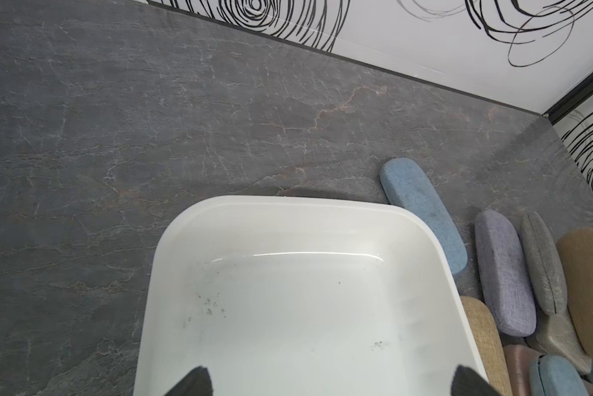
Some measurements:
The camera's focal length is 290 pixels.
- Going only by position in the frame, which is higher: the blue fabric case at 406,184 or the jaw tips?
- the blue fabric case at 406,184
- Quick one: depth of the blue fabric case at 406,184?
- 37.1 cm
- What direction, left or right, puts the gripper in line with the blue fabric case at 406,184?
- right
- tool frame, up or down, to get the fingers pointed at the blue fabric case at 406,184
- down
